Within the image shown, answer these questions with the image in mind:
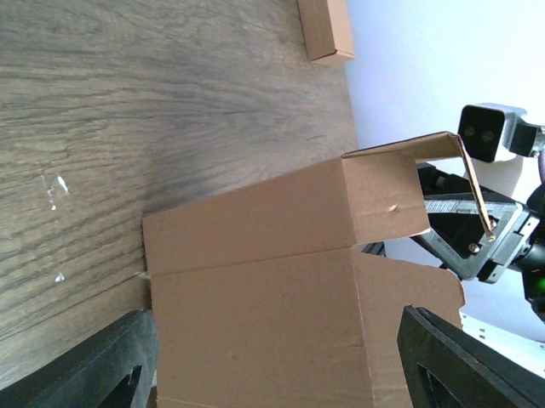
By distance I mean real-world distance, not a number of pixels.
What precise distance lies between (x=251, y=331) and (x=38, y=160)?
177mm

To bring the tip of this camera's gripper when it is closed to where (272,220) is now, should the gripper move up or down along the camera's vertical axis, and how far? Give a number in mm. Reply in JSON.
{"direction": "up", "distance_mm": 27}

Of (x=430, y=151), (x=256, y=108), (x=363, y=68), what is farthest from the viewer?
(x=363, y=68)

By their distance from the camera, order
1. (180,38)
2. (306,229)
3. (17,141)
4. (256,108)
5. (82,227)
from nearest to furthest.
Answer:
(306,229) → (17,141) → (82,227) → (180,38) → (256,108)

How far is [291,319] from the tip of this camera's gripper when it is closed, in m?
0.10

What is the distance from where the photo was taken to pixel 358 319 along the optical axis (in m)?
0.16

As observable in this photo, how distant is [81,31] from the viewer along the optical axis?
0.25 meters

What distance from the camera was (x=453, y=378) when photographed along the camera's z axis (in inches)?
2.61

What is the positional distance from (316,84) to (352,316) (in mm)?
491

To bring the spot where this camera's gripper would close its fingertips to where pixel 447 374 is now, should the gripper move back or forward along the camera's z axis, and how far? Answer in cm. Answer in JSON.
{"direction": "back", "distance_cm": 2.7}

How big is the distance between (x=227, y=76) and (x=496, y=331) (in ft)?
1.66

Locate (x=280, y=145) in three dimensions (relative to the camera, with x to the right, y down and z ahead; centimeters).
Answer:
(0.6, -8.5, 46.5)

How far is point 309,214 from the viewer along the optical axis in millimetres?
184

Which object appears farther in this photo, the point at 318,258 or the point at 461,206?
the point at 461,206

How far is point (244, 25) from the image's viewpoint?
0.42m

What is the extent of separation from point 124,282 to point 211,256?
0.09 m

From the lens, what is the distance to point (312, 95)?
1.850 ft

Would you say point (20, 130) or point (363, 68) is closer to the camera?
point (20, 130)

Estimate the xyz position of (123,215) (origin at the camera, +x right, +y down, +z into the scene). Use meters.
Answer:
(-0.120, 0.007, 0.263)

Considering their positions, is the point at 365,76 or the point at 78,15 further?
the point at 365,76

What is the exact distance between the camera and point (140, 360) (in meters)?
0.08

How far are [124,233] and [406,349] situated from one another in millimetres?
233

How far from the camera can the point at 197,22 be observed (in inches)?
13.69

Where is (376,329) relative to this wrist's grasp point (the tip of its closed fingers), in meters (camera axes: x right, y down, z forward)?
(0.048, 0.025, 0.066)

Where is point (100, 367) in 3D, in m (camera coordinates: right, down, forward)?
(-0.035, 0.032, 0.066)

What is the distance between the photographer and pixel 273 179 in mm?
200
